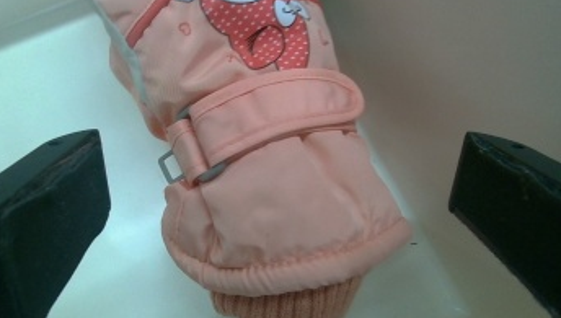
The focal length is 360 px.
Given the spot at (398, 230) and the spot at (483, 224), the farther one from the lens is the spot at (398, 230).
Comparing the spot at (465, 313) with the spot at (542, 31), the nearer to the camera is the spot at (542, 31).
The distance from the camera to the spot at (452, 20) is 129 millimeters.
The picture puts the spot at (263, 207) at a depth of 108 millimeters.
In this image, the depth of the spot at (322, 255) is roughly 109 millimeters.
